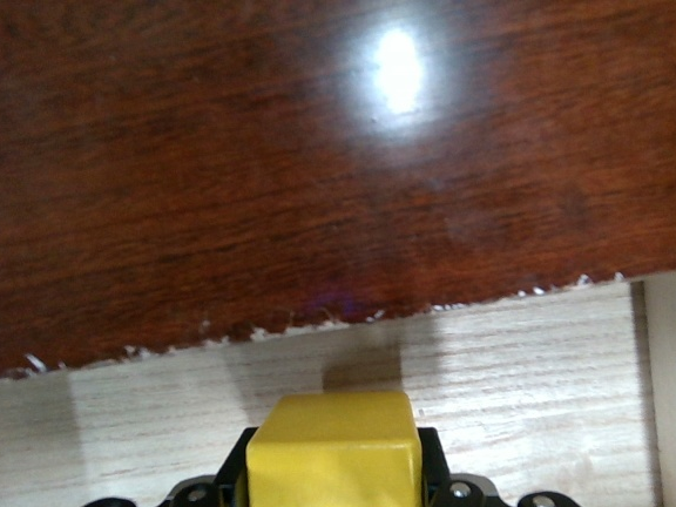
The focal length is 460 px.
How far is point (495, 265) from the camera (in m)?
0.10
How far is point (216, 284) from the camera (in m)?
0.10
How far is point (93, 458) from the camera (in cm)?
18.7
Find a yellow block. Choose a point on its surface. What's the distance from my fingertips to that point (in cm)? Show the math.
Where the fingertips would meet: pixel (340, 448), depth: about 16.4 cm
Yellow block: pixel (335, 458), depth: about 12.6 cm
Ahead = object depth - fingertip depth = 12.6 - 16.4 = -3.8 cm
Right of the fingertips: about 0.1 cm
Down from the fingertips: about -1.1 cm
Total distance = sqrt(ahead^2 + right^2 + down^2) = sqrt((-3.8)^2 + 0.1^2 + (-1.1)^2) = 4.0 cm
